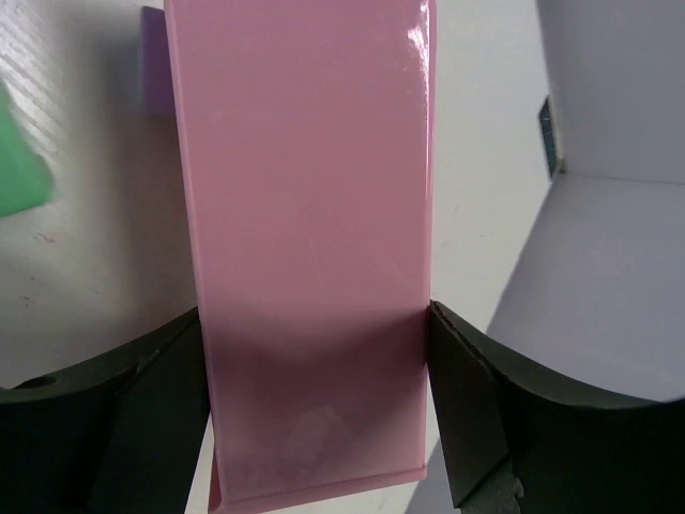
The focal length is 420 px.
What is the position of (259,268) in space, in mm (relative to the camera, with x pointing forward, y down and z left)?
(115, 1, 23)

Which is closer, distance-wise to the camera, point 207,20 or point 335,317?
point 207,20

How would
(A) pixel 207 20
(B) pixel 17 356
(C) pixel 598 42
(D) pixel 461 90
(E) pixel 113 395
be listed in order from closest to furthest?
(E) pixel 113 395
(A) pixel 207 20
(B) pixel 17 356
(D) pixel 461 90
(C) pixel 598 42

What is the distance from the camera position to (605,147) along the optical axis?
1.706ft

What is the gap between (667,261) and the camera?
471 millimetres

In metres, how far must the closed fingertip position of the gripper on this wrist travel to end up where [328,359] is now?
0.026

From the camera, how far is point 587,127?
1.674 feet

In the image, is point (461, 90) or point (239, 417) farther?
point (461, 90)

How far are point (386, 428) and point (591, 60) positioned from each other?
47.6cm

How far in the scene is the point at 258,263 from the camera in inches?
4.53

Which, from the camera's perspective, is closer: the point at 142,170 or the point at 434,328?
the point at 434,328

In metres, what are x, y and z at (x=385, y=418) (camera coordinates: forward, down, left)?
(0.136, 0.050, -0.014)

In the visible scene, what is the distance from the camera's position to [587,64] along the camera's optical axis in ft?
1.461

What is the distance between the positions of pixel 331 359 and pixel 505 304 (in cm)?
46.1

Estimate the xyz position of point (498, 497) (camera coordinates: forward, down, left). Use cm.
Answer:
(8.1, 4.6, -3.0)

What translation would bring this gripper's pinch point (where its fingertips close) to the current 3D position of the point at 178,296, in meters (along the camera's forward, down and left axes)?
(0.032, -0.002, 0.065)

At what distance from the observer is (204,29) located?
9.7 cm

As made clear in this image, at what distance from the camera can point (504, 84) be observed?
0.366 m

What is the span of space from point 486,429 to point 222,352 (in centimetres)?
7.3

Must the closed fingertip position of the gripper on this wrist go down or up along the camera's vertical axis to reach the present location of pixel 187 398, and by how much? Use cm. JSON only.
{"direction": "down", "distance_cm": 2.0}

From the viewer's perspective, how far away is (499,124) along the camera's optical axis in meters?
0.377

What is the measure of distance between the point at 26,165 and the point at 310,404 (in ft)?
0.389

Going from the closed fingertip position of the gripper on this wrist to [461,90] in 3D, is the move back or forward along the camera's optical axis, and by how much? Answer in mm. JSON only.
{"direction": "forward", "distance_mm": 167}

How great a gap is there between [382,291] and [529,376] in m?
0.051

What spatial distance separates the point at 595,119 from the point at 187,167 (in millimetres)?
538

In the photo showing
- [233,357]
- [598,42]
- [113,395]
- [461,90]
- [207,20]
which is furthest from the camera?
[598,42]

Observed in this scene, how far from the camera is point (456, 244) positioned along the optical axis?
1.193ft
